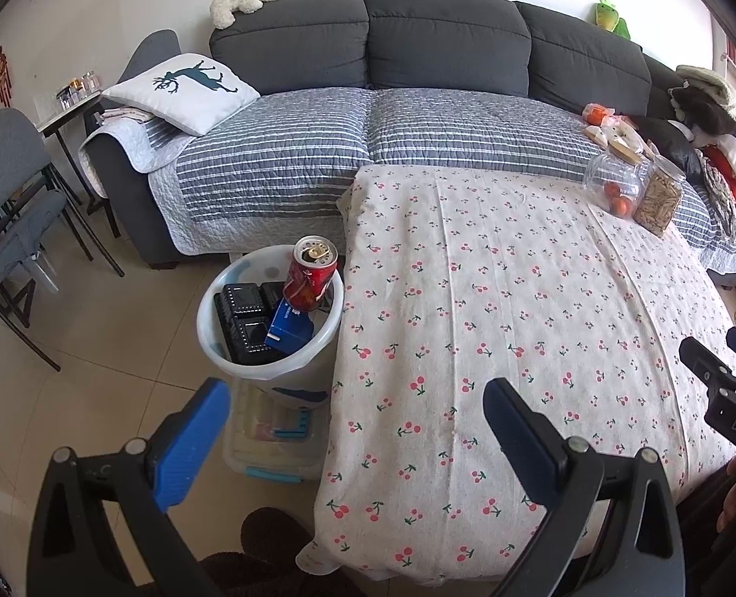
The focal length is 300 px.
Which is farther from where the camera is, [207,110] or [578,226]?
[207,110]

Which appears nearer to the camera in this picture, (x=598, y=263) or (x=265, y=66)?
(x=598, y=263)

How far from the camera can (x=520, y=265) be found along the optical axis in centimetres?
35.6

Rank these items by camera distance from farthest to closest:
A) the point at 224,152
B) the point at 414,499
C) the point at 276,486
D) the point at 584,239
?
the point at 224,152 > the point at 276,486 > the point at 584,239 > the point at 414,499

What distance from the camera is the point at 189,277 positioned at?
0.833 m

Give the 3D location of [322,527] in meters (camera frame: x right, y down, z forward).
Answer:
(-0.034, 0.182, 0.189)

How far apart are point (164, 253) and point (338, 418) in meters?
0.841

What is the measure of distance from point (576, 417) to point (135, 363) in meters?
0.925

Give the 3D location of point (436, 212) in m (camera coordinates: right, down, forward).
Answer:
(0.101, -0.126, 0.429)

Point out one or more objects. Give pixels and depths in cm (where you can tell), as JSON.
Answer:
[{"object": "white bin", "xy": [210, 326], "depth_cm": 34.7}, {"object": "blue carton", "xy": [288, 330], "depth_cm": 34.0}, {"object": "red can", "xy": [312, 275], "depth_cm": 32.1}, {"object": "clear storage box", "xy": [273, 434]}]

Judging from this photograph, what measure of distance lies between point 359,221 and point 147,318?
73.2 cm

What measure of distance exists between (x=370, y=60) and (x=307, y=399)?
1020mm

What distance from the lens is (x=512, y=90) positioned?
786 mm

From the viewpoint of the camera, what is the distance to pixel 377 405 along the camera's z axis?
260 mm

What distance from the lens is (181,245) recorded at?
0.717 metres

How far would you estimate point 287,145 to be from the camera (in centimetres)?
54.2

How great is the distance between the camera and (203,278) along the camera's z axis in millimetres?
823

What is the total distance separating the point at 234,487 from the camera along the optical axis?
459 mm
